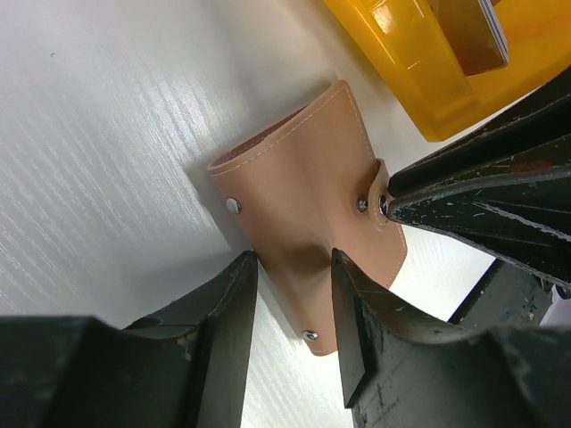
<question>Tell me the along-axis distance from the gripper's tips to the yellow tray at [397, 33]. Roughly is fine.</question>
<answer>Around 6 centimeters</answer>
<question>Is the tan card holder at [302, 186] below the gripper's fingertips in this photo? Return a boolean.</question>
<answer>False</answer>
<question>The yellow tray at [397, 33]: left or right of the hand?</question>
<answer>Right</answer>
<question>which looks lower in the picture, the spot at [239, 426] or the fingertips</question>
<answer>The spot at [239, 426]</answer>
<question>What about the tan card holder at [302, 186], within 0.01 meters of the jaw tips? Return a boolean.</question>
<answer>False</answer>
